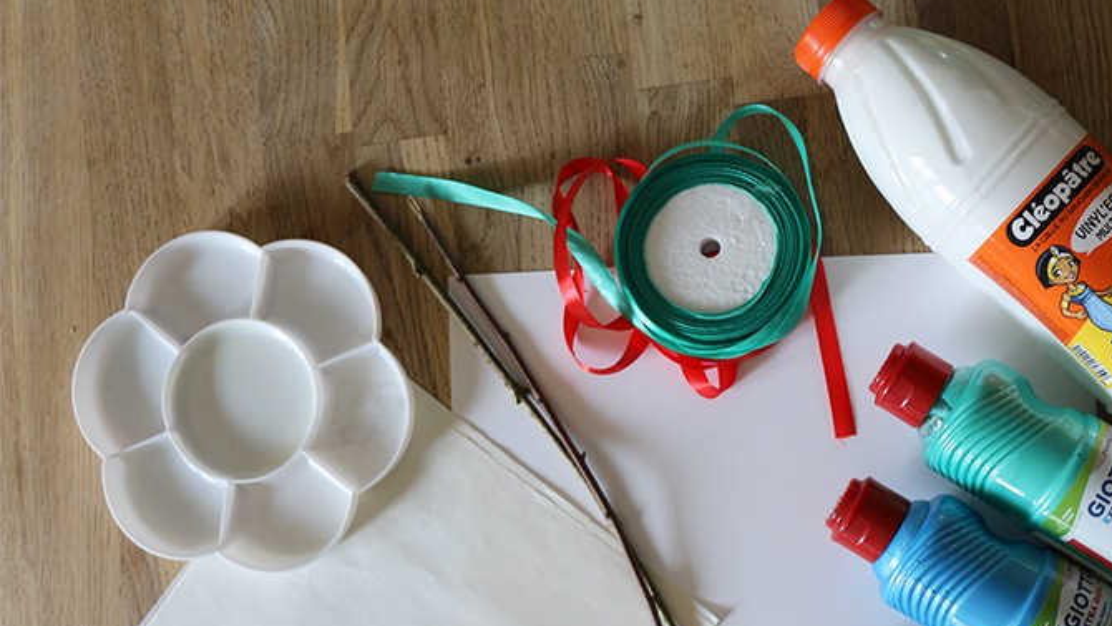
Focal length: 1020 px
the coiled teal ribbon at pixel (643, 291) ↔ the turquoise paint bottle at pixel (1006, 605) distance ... 8.1 inches.
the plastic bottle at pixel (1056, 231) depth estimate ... 16.5 inches.
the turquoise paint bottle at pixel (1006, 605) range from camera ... 17.0 inches.
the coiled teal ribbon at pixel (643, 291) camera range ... 17.6 inches.
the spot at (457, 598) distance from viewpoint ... 18.9 inches.
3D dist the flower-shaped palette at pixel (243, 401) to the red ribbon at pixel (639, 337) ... 7.4 inches.
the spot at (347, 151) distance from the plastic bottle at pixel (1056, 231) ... 13.0 inches.
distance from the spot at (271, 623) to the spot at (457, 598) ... 3.5 inches.
